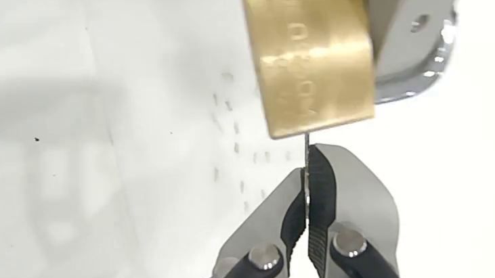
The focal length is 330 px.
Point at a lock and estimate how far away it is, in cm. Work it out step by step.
Position in the image: (306, 18)
Edges: (252, 55), (369, 38)
Apparent span = √((369 − 252)² + (55 − 38)²) = 118 px
Physical span ≈ 3.3 cm
Depth = focal length × physical span ÷ apparent span = 330 × 3.3 ÷ 118 = 9.2 cm
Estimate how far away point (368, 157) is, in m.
0.282
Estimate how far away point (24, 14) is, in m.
0.163
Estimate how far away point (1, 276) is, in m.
0.191
